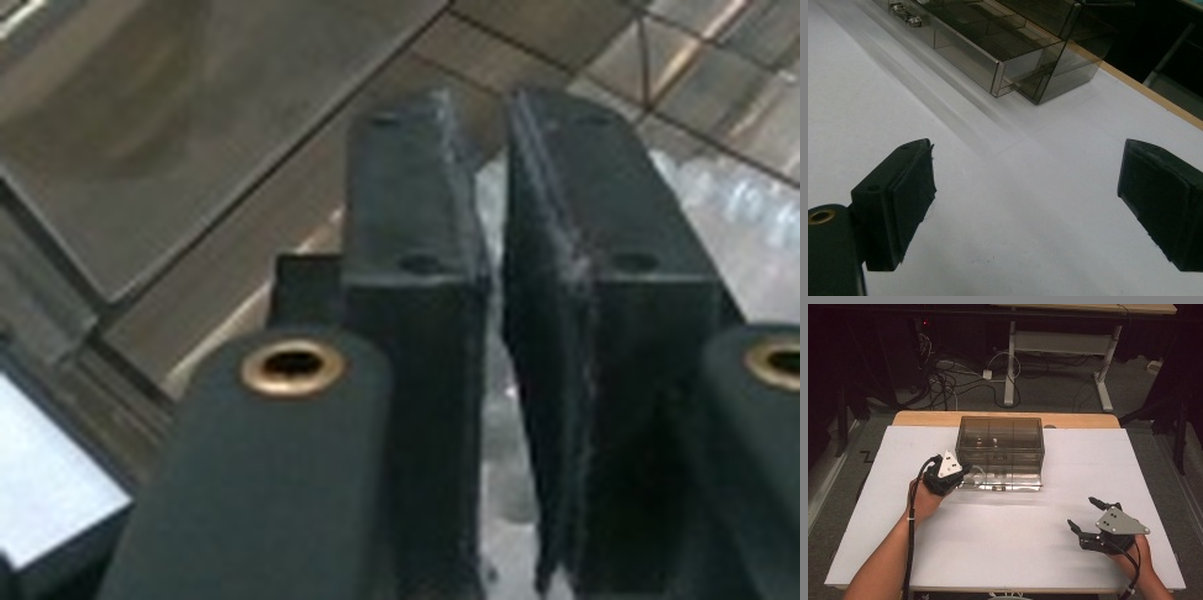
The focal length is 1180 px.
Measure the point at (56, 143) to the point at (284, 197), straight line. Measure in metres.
0.024
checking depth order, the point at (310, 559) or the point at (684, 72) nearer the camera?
point at (310, 559)
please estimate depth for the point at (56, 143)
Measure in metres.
0.101
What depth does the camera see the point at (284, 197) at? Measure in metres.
0.117
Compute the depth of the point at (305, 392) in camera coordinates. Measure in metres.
0.076
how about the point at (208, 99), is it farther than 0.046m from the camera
yes
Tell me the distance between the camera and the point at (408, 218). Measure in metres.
0.092
